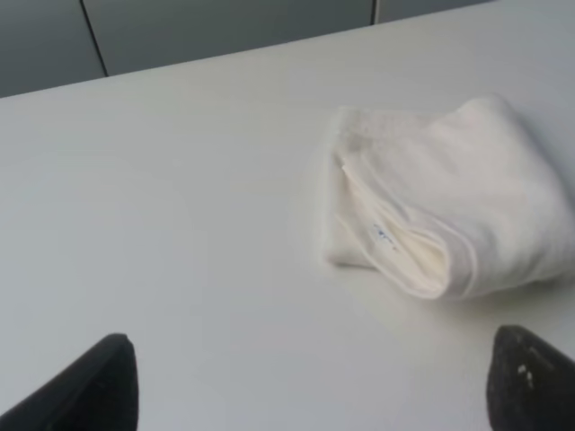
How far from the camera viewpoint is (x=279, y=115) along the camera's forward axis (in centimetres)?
58.5

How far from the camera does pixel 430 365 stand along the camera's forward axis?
0.407m

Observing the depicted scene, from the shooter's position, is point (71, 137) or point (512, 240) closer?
point (512, 240)

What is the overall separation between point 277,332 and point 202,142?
22.9cm

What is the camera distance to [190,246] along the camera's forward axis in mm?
478

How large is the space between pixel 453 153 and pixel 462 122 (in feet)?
0.131

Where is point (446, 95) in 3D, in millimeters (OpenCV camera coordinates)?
(175, -128, 601)

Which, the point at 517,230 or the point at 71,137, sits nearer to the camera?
the point at 517,230

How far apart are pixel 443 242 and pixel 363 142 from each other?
0.593ft

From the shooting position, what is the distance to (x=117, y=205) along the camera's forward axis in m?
0.510

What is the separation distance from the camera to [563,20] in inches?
27.23

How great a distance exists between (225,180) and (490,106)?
258mm

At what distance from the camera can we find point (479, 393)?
393mm

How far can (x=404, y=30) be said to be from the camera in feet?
2.244

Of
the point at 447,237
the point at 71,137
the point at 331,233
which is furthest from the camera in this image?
the point at 71,137

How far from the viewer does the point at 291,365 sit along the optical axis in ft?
1.335

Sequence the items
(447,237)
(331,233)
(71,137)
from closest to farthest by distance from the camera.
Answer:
1. (447,237)
2. (331,233)
3. (71,137)

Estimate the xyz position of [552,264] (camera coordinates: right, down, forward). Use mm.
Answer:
(193, 38, 400)

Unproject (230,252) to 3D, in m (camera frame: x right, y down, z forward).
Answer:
(-0.048, 0.035, 0.473)

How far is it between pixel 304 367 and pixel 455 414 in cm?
11.0

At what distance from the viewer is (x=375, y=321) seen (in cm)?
43.0

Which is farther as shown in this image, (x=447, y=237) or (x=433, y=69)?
(x=433, y=69)

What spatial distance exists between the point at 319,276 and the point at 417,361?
0.335 feet
